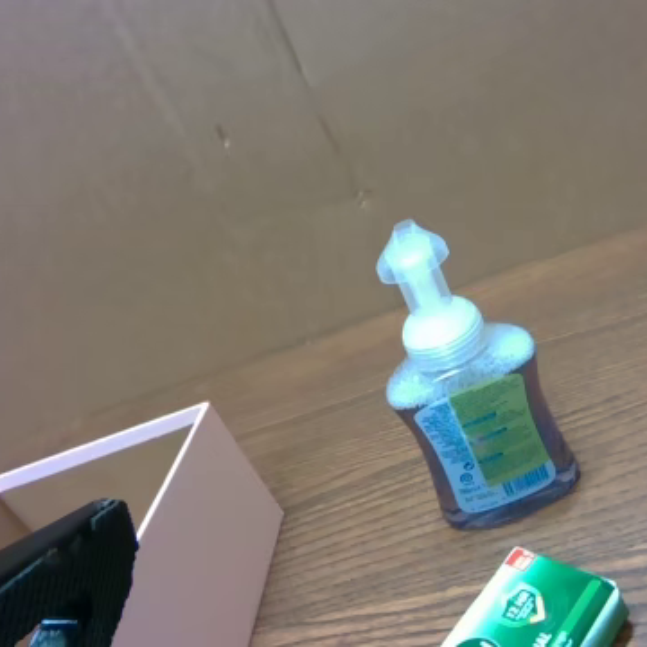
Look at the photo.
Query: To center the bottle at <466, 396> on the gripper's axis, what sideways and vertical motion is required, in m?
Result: To center the bottle at <466, 396> on the tool axis, the gripper moves 0.031 m to the right and 0.084 m down.
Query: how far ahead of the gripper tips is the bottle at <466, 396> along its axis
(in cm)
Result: The forward offset of the bottle at <466, 396> from the gripper's fingertips along the gripper's pointing direction is 17.9 cm.
